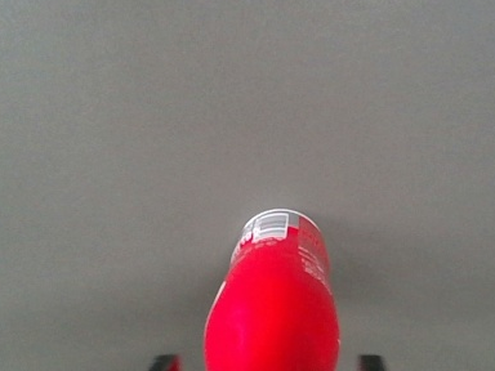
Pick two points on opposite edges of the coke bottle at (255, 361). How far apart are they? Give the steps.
True size ≈ 4.3 cm
Opposite edges: (206, 360), (336, 364)
Apparent size = √((336 − 206)² + (364 − 360)²) = 130 px
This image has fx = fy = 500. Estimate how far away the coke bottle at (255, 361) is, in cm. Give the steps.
Distance = focal length × true size / apparent size = 500 × 4.3 / 130 = 16.5 cm
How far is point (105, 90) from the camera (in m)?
0.272
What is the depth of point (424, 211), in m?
0.293
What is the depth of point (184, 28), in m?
0.265
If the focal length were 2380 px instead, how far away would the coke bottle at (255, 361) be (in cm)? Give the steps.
Distance = focal length × true size / apparent size = 2380 × 4.3 / 130 = 78.7 cm
